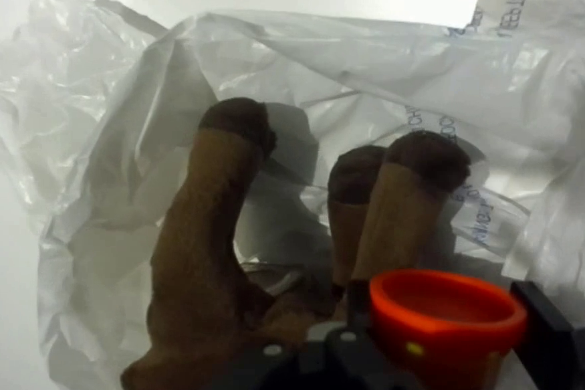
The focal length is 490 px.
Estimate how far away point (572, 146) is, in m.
0.168
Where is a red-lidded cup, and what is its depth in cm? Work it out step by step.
Position in the image: (444, 334)
Edges: (369, 294), (501, 365)
Apparent size = √((501 − 369)² + (365 − 294)²) = 150 px
True size ≈ 4.3 cm
Depth = focal length × true size / apparent size = 490 × 4.3 / 150 = 14.0 cm
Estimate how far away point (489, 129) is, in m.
0.177
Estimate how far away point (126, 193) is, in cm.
22.2
